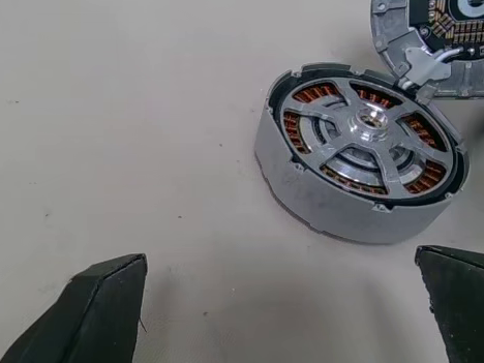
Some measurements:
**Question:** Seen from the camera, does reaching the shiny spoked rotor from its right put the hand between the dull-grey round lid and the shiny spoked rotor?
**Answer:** Yes.

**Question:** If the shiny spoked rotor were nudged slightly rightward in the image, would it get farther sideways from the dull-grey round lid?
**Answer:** No.

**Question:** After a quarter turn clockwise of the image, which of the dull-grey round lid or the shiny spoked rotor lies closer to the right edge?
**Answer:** The dull-grey round lid.

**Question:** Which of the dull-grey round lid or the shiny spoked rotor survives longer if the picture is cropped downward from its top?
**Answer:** The shiny spoked rotor.

